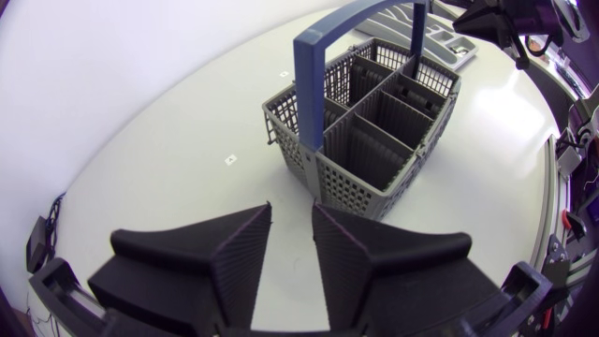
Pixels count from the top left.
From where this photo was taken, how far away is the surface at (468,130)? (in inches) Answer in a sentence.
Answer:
It's 11 inches away.
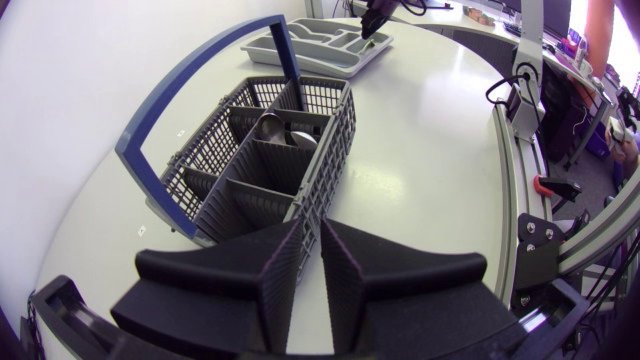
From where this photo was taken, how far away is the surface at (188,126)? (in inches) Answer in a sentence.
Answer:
It's 18 inches away.
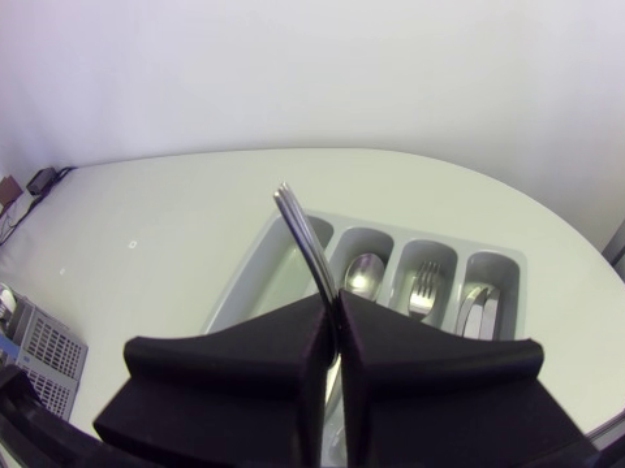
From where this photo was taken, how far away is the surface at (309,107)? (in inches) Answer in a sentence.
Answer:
It's 19 inches away.
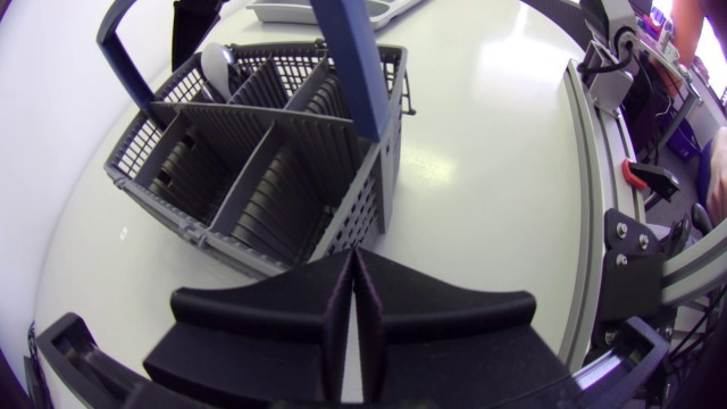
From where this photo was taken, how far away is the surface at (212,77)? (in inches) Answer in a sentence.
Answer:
It's 8 inches away.
